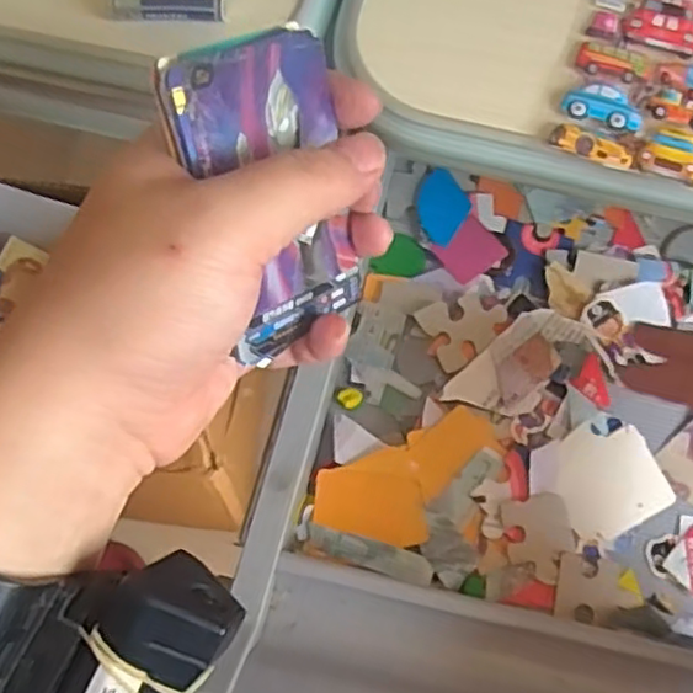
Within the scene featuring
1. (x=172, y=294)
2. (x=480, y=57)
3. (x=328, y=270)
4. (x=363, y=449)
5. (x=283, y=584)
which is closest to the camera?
(x=172, y=294)

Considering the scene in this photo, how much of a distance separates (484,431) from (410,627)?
98 millimetres

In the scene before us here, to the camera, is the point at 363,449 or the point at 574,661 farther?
the point at 363,449

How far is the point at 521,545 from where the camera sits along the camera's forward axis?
355 mm

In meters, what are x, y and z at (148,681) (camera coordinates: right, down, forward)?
(-0.051, 0.086, 0.199)

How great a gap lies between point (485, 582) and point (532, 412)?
0.085m

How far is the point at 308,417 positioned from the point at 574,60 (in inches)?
7.15

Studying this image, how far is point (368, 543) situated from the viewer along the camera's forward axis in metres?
0.356

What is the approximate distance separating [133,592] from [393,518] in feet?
0.576

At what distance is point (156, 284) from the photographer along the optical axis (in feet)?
0.604

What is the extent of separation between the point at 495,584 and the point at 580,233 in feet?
0.621

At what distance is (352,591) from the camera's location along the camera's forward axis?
337 mm

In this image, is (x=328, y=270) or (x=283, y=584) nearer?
(x=328, y=270)

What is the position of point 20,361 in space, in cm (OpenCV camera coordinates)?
(-7.9, 0.4, 19.0)

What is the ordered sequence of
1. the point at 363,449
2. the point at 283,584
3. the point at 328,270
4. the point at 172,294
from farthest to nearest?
the point at 363,449 → the point at 283,584 → the point at 328,270 → the point at 172,294

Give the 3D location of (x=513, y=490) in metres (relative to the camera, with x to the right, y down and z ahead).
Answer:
(0.080, 0.068, 0.363)

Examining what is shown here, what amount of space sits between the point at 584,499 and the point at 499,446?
4.7cm

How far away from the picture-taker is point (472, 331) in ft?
1.268

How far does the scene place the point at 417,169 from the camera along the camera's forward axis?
42.9 cm

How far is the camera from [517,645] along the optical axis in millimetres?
331

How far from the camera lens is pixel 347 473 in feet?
1.195

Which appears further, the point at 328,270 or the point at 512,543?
the point at 512,543

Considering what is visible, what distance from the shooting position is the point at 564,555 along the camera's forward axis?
14.06 inches
